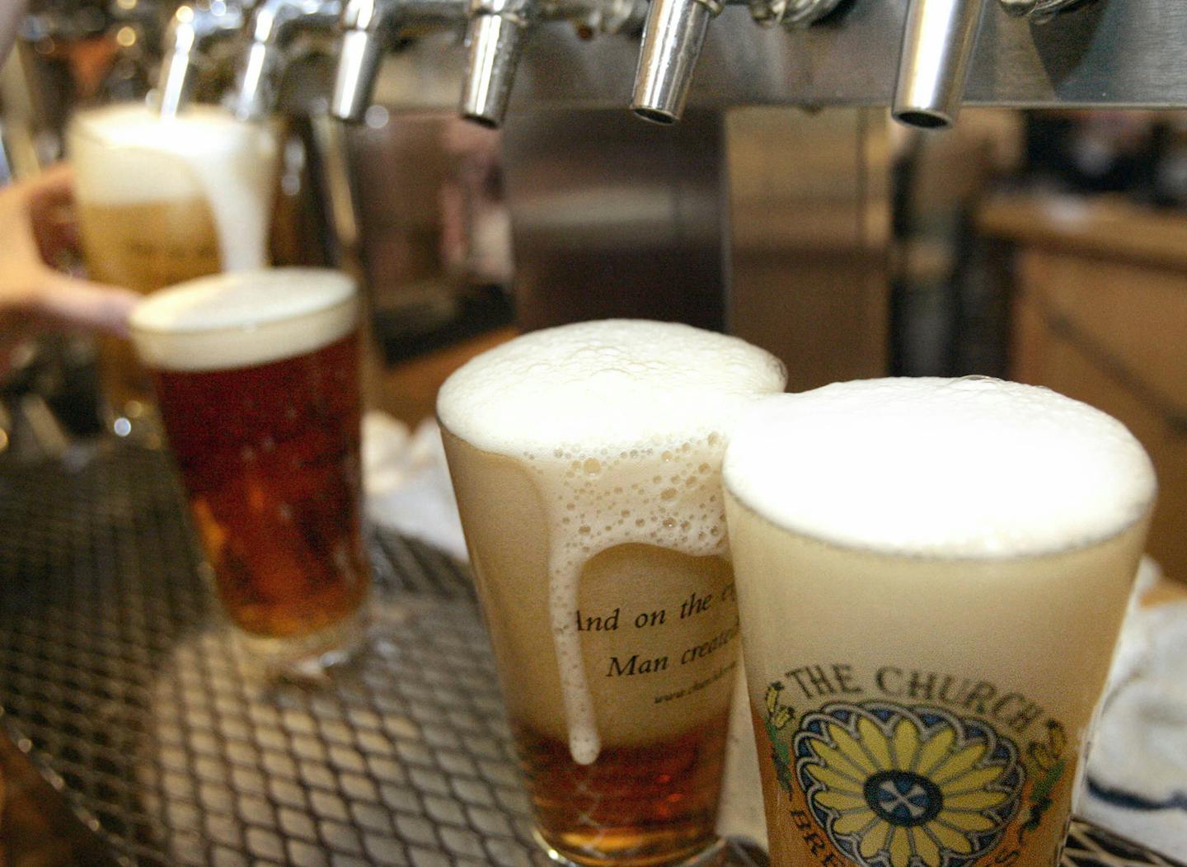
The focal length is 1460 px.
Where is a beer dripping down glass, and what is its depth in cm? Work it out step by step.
Position in the image: (608, 572)
Edges: (593, 326), (627, 862)
Size in the image = √((627 − 593)² + (862 − 326)²) = 537 px
Physical size ≈ 14.6 cm
Depth = focal length × physical size ÷ size in the image = 1460 × 14.6 ÷ 537 = 39.7 cm
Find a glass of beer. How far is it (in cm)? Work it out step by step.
Position in the image: (267, 450)
Edges: (235, 272), (310, 671)
Size in the image = √((310 − 235)² + (671 − 272)²) = 406 px
Physical size ≈ 14.9 cm
Depth = focal length × physical size ÷ size in the image = 1460 × 14.9 ÷ 406 = 53.6 cm
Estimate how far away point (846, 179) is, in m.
0.638
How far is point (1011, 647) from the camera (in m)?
0.328
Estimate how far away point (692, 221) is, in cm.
55.5
